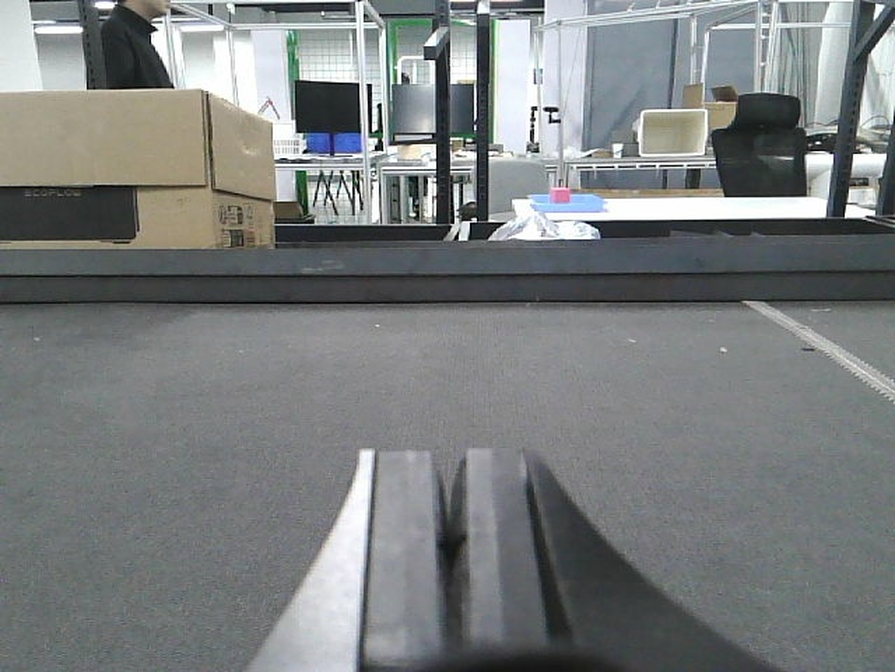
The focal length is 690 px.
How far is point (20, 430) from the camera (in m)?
0.564
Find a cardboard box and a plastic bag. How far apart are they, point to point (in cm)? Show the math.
Cardboard box: pixel (175, 164), depth ≈ 93.6 cm
Plastic bag: pixel (533, 227), depth ≈ 164.3 cm
Gap in the image plane ≈ 57.1 cm
Depth gap = 164.3 - 93.6 = 70.7 cm
Straight-line distance = √(gap in the image plane² + depth gap²) = √(57.1² + 70.7²) = 90.9 cm
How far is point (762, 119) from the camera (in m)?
2.670
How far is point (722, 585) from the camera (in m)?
0.362
